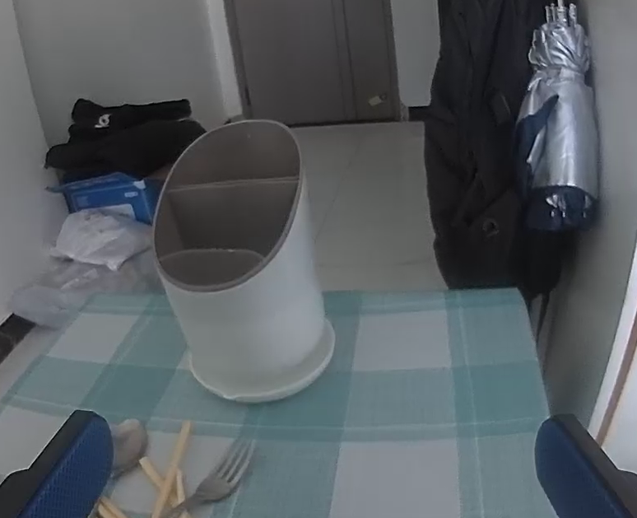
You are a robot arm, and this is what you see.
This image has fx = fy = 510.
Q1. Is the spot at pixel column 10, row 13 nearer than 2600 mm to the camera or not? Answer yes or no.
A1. yes

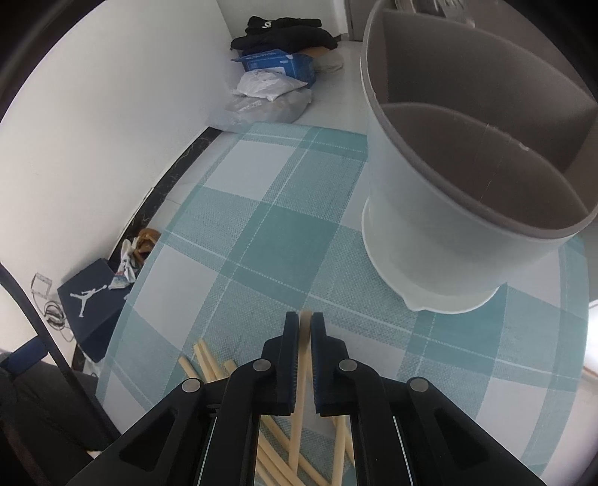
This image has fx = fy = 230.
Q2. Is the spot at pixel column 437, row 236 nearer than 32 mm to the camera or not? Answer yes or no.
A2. no

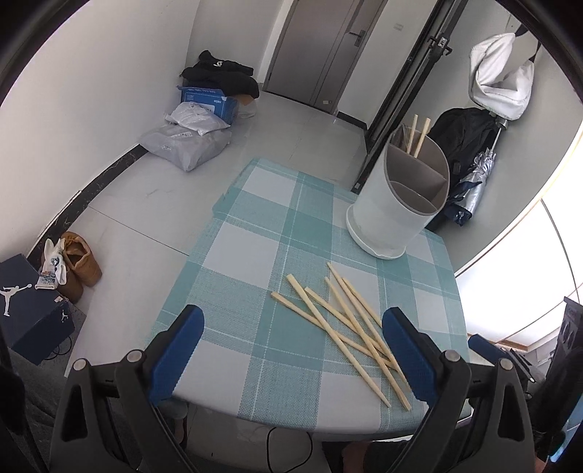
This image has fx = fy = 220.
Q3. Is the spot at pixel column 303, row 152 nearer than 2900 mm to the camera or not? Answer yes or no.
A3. yes

